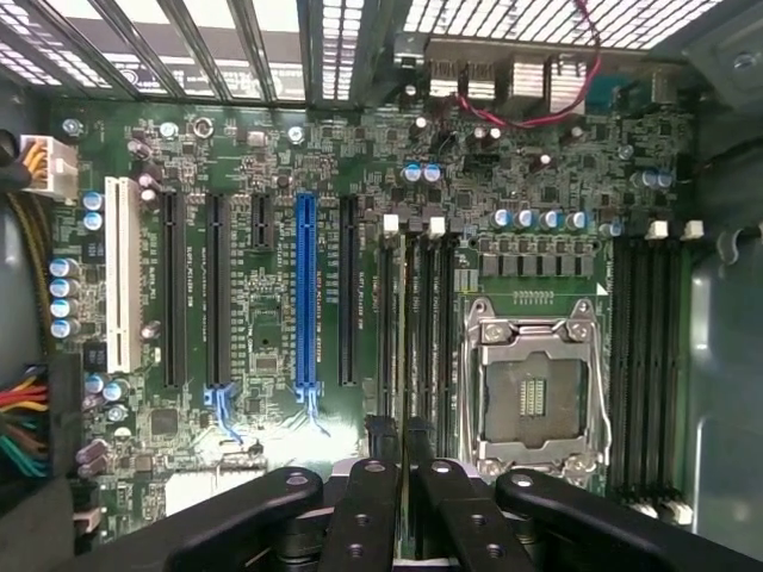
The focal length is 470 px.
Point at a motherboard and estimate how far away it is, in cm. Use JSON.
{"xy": [281, 279], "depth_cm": 22.6}
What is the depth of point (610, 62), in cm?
21.4
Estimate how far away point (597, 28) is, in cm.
18.7
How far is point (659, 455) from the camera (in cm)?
25.2
